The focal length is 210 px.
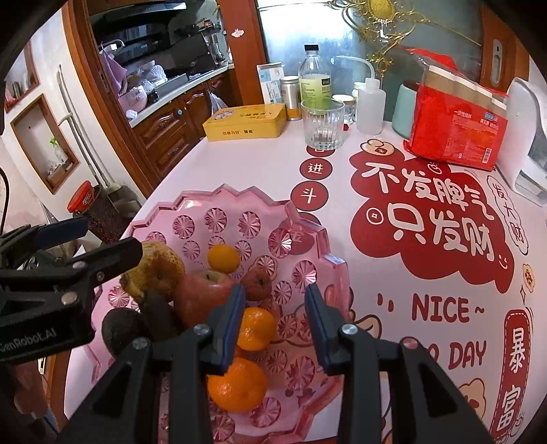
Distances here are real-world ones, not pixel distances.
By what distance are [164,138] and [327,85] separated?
3.778 feet

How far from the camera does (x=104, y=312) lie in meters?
0.170

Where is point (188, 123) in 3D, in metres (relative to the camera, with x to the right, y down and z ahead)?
(-0.629, -0.822, 1.278)

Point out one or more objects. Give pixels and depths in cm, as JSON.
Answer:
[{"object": "red apple", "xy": [202, 297], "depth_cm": 16.3}, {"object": "dark avocado", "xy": [120, 328], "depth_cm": 13.5}, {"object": "small reddish fruit", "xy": [256, 284], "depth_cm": 18.9}, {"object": "speckled yellow-green pear", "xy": [154, 270], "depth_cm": 17.1}]

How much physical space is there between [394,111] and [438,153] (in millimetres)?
155

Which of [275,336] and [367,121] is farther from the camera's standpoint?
[367,121]

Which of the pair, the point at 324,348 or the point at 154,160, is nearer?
the point at 324,348

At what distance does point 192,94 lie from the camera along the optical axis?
3.987 ft

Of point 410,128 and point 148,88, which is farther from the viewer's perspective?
point 148,88

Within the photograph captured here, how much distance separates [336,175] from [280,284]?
0.212 m

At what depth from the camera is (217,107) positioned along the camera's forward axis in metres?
1.461

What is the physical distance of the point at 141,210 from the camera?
0.346 meters

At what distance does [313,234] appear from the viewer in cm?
17.6

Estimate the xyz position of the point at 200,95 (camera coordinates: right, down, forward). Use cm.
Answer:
(-58.3, -109.8, 129.6)

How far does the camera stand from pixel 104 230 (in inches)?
36.42

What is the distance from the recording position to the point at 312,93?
0.374 m

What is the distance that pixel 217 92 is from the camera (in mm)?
1480

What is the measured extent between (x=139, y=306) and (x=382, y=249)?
26.8 cm
